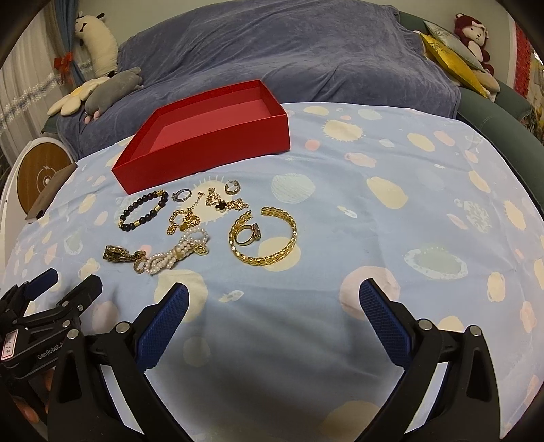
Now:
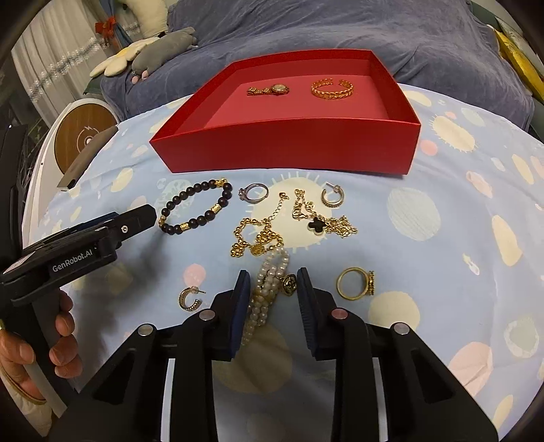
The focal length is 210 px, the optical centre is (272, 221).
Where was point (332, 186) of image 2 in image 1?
[232, 182]
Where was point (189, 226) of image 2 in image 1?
[140, 222]
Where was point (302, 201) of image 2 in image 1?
[212, 194]
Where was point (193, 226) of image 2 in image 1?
[142, 222]
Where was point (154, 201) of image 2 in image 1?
[114, 213]
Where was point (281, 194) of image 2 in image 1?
[199, 193]
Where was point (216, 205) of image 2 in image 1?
[157, 206]
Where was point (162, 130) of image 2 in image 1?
[119, 160]
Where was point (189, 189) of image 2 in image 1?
[139, 200]
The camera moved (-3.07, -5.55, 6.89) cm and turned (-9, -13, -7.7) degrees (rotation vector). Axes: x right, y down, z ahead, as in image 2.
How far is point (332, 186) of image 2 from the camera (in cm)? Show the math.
Match in image 1: (232, 182)
Lens distortion: small
Corrected for the turn = (232, 182) rotated by (9, 13, 7.7) degrees = (287, 145)
Parallax in x = 287 - 332 = -45 px
Pixels from centre = 287 - 272 = 15 px
Depth = (focal length * move right - pixels from centre * move ahead) / parallax = (210 * (-3.07) - 15 * 6.89) / (-45) = (-644.7 - 103.35) / (-45) = -748.05 / (-45) = 16.6 cm
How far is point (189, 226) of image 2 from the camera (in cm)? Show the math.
Match in image 1: (140, 222)
Lens distortion: too large to triangulate
Depth by eye ≈ 16.6 cm
